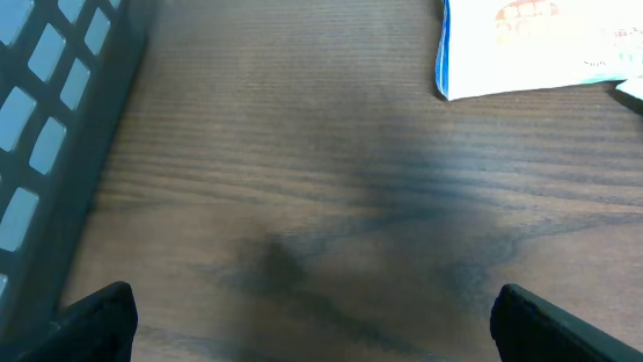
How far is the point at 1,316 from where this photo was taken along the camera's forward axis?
0.490 ft

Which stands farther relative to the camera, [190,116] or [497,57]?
[190,116]

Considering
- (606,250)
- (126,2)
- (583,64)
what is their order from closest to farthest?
(606,250) < (583,64) < (126,2)

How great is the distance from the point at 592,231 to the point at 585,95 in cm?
7.7

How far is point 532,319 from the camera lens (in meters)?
0.079

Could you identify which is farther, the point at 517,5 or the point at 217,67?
the point at 217,67

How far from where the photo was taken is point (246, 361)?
0.563 ft

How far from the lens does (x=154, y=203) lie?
0.686 feet

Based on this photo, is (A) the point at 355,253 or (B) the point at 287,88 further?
(B) the point at 287,88

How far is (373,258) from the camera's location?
0.184m

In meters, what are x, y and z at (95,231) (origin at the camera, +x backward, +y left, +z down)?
(-0.206, 0.127, 0.028)

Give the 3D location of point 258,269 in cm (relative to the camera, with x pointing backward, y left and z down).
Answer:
(-18.7, 3.1, 4.4)

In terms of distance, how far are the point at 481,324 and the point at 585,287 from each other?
1.93 inches

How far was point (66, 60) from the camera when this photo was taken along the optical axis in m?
0.173

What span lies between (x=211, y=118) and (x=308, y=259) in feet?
0.349

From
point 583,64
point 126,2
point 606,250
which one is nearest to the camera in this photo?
point 606,250

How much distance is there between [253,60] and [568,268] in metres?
0.208

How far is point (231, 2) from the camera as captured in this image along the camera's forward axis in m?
0.268

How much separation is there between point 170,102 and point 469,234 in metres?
0.192

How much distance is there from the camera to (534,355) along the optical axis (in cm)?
8.0

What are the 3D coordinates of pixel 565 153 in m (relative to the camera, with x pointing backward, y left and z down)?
(-0.193, -0.124, -0.014)

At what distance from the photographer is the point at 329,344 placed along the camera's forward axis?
6.72 inches

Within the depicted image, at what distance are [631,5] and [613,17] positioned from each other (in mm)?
11
